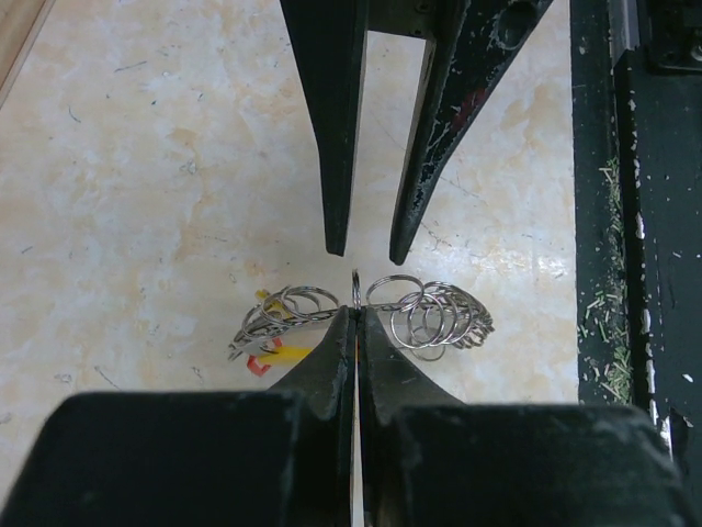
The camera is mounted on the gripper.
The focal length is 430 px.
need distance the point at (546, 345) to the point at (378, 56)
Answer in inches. Looks like 9.3 in.
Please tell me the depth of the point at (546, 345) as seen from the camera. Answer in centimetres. 26.3 cm.
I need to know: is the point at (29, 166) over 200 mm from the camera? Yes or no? yes
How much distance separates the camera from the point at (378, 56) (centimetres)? Approximately 32.2 cm.
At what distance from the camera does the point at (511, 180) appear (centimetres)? The depth is 29.4 cm.
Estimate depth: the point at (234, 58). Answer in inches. Roughly 12.7 in.
